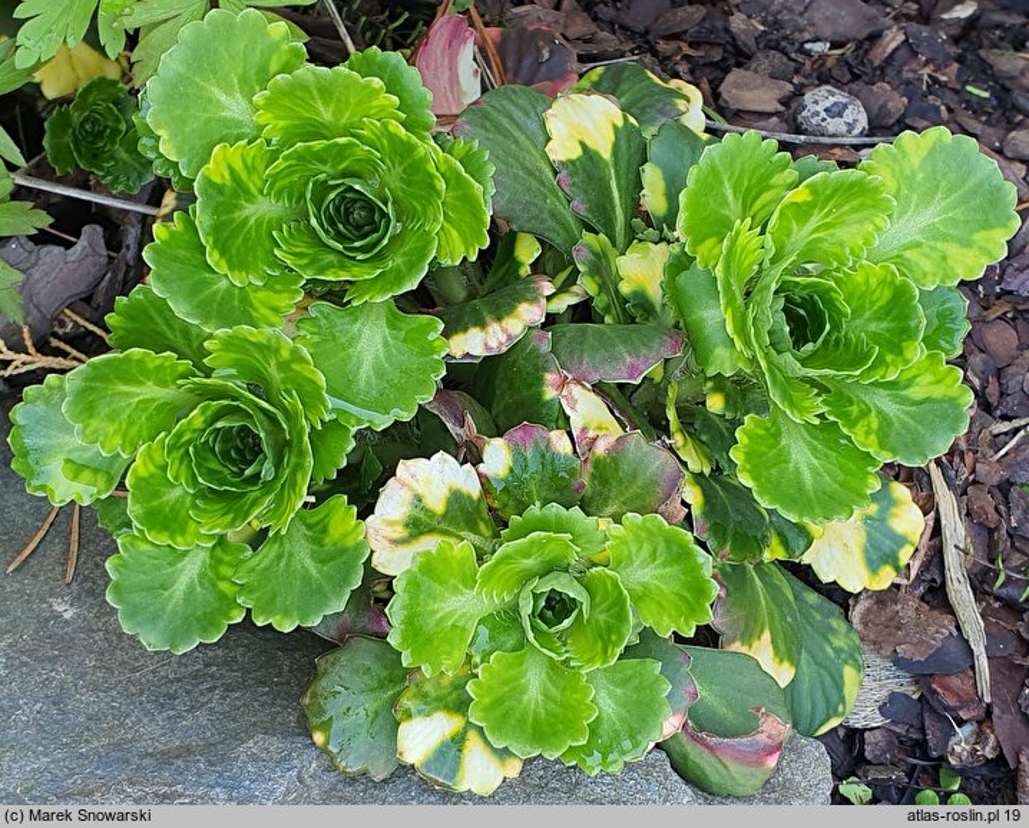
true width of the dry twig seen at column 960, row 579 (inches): 0.2
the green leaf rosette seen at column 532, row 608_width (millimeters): 84
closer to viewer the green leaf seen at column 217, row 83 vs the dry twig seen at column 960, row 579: green leaf
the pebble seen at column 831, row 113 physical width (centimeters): 1.4
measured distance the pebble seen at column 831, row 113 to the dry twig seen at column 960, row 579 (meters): 0.137
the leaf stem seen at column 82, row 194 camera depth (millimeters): 415
